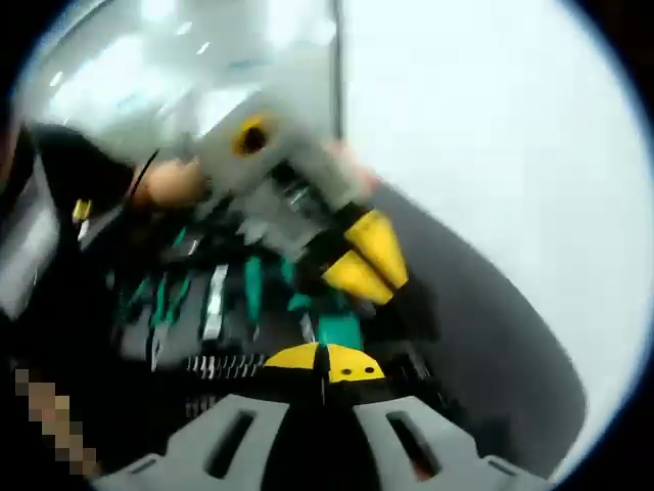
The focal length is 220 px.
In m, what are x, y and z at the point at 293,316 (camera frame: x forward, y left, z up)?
(0.193, 0.029, -0.067)

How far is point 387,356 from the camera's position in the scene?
0.161 m

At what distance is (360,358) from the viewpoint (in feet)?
0.291

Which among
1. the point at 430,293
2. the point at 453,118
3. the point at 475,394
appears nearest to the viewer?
the point at 475,394

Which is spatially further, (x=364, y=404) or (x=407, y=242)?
(x=407, y=242)

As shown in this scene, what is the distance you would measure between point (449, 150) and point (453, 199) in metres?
0.116

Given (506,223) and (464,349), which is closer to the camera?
(464,349)

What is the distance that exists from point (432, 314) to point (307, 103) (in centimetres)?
101.5

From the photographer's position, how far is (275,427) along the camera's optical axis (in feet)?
0.141

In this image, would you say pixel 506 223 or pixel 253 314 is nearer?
pixel 253 314

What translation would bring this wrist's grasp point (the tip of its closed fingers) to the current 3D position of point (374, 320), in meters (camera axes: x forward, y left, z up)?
(0.066, -0.036, -0.017)

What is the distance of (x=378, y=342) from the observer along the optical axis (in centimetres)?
17.4

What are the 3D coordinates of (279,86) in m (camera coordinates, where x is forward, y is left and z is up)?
(0.783, 0.209, 0.732)

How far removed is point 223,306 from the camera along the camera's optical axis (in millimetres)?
193

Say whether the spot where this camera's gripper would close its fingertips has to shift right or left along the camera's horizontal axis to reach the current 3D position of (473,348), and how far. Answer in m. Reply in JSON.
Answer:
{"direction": "right", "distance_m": 0.144}

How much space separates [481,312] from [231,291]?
0.971ft

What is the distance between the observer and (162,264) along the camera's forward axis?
229 mm

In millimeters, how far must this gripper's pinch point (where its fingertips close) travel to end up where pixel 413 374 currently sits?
83

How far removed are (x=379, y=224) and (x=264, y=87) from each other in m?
1.003

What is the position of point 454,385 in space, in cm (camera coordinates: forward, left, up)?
(13.4, -11.4, -12.4)

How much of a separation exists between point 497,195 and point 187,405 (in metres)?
0.511

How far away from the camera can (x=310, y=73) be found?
76.4cm

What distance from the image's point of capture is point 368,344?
172mm

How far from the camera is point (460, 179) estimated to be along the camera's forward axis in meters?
0.389

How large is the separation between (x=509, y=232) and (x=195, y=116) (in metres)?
1.227

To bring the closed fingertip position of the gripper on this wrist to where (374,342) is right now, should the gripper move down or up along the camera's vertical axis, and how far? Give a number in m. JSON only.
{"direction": "down", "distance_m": 0.031}

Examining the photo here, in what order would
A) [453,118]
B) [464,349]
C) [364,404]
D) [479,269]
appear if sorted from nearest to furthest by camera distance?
[364,404] < [464,349] < [479,269] < [453,118]
